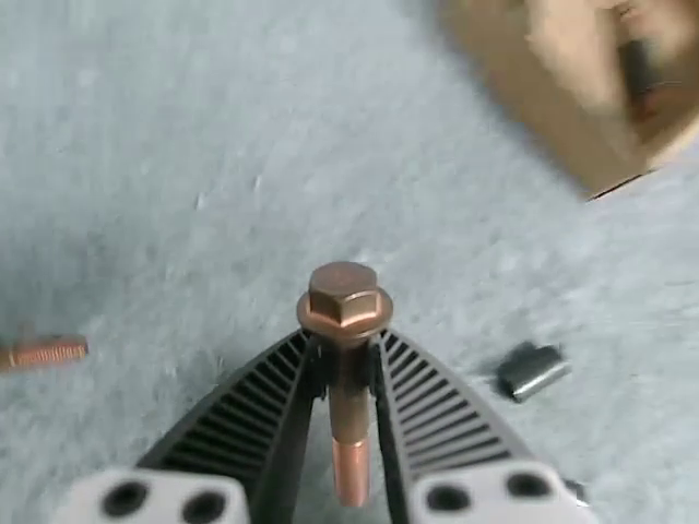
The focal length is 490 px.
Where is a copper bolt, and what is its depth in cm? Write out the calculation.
Position in the image: (55, 349)
Endpoints: (40, 338), (45, 365)
Span in the image = √((45 − 40)² + (365 − 338)²) = 27 px
Real span ≈ 1.2 cm
Depth = focal length × real span / span in the image = 490 × 1.2 / 27 = 21.8 cm
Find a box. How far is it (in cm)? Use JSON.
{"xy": [547, 54], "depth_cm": 25.2}
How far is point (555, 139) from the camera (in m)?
0.284
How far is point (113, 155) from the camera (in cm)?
24.6
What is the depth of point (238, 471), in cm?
8.3
